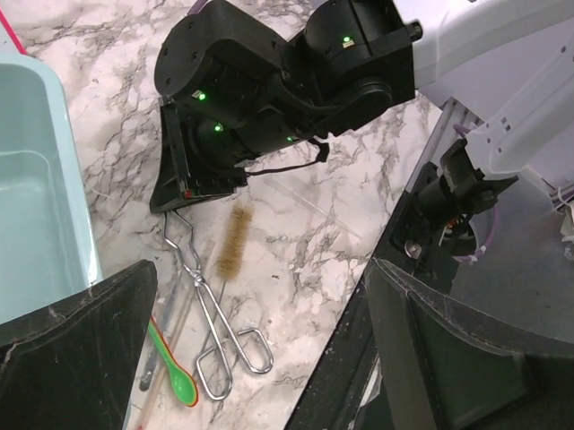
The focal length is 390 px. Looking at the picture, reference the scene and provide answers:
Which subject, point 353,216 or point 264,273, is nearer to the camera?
point 264,273

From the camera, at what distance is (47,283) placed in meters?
0.352

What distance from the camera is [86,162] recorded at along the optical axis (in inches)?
16.71

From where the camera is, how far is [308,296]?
0.463 metres

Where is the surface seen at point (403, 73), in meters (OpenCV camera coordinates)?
(0.079, -0.097, 0.267)

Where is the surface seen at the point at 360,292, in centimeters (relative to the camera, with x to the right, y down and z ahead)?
(9.4, 9.9, 49.8)

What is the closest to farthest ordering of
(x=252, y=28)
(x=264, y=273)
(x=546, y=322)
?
(x=252, y=28) → (x=264, y=273) → (x=546, y=322)

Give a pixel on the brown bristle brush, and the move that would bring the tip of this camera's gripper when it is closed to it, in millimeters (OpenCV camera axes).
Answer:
(234, 245), offset (-52, 14, 304)

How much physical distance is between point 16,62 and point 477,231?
0.639 m

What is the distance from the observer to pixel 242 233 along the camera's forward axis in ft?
1.523

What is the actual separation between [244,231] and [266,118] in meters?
0.201

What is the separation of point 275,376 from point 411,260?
261 mm

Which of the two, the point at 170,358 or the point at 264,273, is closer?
the point at 170,358

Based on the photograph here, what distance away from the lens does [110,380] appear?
106mm

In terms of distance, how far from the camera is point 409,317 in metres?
0.103

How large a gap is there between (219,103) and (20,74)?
0.163 meters

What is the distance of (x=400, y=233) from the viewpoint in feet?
1.843

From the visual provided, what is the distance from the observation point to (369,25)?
257 mm
